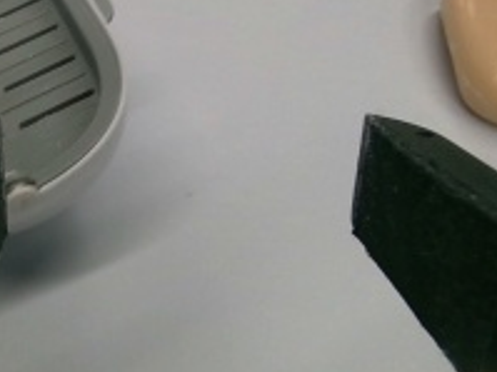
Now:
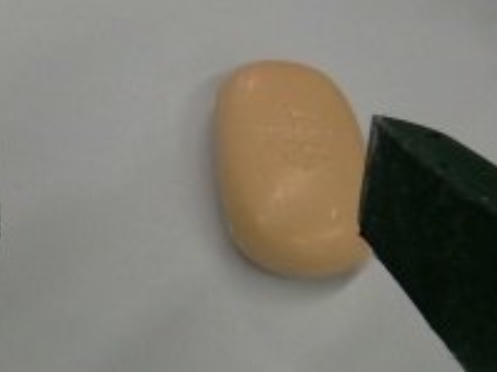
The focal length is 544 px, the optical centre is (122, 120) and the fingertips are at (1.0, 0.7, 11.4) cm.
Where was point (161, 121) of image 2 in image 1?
[389, 16]
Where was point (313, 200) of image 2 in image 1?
out of view
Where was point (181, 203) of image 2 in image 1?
[413, 72]
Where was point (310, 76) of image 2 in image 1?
out of view
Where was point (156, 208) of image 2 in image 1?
[394, 71]
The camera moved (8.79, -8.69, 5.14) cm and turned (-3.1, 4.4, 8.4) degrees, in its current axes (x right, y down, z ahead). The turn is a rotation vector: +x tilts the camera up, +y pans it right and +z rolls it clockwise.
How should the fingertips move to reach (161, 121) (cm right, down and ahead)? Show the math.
Same point in image 1: (389, 16)
Lens distortion: small
With the camera's turn undone = (389, 16) rotated by (3.1, -4.4, -8.4) degrees = (323, -45)
Disparity in y = -45 - 121 = -166 px
Pixels from centre = -45 - 120 = -165 px
Depth = (focal length * move down - pixels from centre * move ahead) / disparity = (544 * (-8.69) - (-165) * 5.14) / (-166) = (-4727.36 - (-848.1)) / (-166) = -3879.26 / (-166) = 23.4 cm
Right of the camera = (x - centre x) * depth / focal length = (161 - 122) * 23.4 / 544 = 1.7 cm
Down from the camera = (y - centre y) * depth / focal length = (121 - 120) * 23.4 / 544 = 0.0 cm
Offset = (right, down, depth) - fingertips = (1.7, 0.0, 23.4) - (1.0, 0.7, 11.4) = (0.7, -0.7, 12.0) cm
Between the fingers? no
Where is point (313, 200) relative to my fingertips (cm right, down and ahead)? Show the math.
Same point in image 1: out of view, so can't triangulate
Depth ≈ 18.6 cm
Right of the camera = (x - centre x) * depth / focal length = (313 - 122) * 18.6 / 544 = 6.5 cm
Down from the camera = (y - centre y) * depth / focal length = (200 - 120) * 18.6 / 544 = 2.7 cm
Offset = (right, down, depth) - fingertips = (6.5, 2.7, 18.6) - (1.0, 0.7, 11.4) = (5.5, 2.0, 7.2) cm
Between the fingers? no
